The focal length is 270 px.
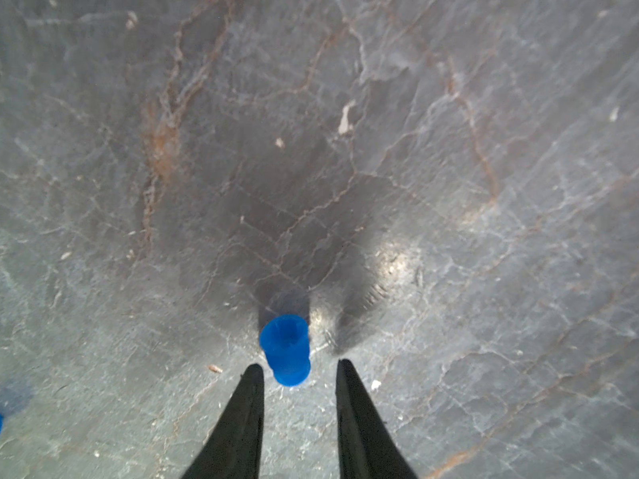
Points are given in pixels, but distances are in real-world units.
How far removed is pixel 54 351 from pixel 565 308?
0.647ft

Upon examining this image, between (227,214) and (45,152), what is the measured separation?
6.0cm

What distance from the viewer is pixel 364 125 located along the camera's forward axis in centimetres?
7.8

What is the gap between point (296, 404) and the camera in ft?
0.380

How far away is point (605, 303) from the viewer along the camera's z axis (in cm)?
10.1

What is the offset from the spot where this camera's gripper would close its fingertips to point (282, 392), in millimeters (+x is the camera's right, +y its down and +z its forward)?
(-8, 12, 17)

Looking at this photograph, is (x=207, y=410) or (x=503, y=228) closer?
(x=503, y=228)

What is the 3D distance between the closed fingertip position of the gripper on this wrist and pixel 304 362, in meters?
0.008

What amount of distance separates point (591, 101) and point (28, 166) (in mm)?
168

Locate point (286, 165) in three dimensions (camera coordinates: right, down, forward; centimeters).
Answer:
(-1.0, -2.1, 8.1)

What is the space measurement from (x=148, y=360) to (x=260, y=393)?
0.167 feet

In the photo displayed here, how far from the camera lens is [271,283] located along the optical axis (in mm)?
95

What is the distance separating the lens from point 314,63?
72 millimetres

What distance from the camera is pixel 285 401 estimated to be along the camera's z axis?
115 mm

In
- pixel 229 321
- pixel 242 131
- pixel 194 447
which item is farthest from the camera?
pixel 194 447

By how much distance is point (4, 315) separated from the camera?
9.7 centimetres

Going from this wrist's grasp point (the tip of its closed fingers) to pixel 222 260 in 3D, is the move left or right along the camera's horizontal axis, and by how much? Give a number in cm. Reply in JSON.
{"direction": "left", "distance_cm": 2.6}

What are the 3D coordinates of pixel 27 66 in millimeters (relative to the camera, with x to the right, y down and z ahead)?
(-84, -47, 69)

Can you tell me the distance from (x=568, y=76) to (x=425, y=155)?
3.9 centimetres

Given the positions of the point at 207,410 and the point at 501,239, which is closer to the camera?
the point at 501,239

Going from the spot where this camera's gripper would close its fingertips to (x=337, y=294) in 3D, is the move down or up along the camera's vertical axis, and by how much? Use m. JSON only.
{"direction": "up", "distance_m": 0.030}

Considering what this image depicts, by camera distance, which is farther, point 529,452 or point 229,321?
point 529,452

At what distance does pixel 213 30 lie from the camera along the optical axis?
0.068 m

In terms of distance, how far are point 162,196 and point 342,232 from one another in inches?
2.36

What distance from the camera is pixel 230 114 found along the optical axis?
76 mm

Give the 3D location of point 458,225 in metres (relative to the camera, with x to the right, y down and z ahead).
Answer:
(0.044, -0.004, 0.090)

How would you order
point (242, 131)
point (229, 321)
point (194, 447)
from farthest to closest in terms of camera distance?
point (194, 447)
point (229, 321)
point (242, 131)
